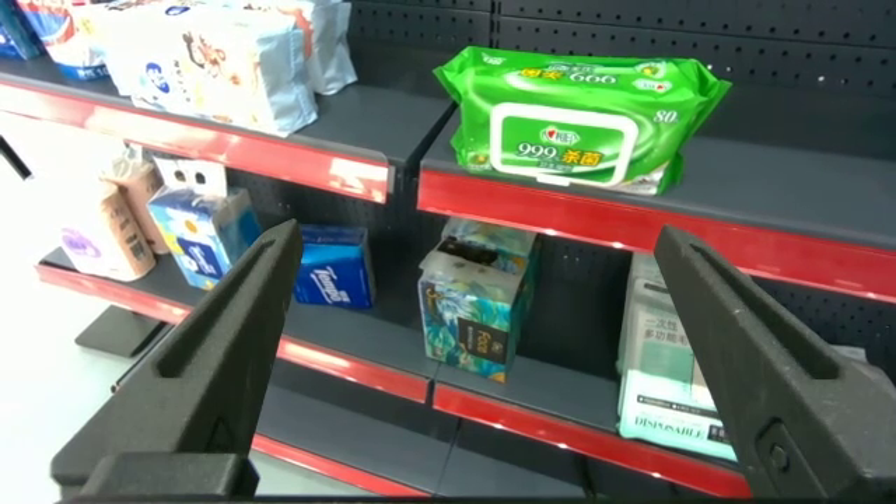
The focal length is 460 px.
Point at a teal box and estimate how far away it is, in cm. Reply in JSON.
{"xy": [473, 296], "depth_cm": 64.6}
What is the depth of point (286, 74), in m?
0.487
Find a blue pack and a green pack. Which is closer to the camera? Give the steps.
Blue pack: at (333, 280), depth ≈ 86.0 cm
Green pack: at (577, 119), depth ≈ 37.4 cm
Comparison: 37.4 < 86.0
Closer to the camera: green pack
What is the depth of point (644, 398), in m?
0.672
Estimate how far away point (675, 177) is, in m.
0.419
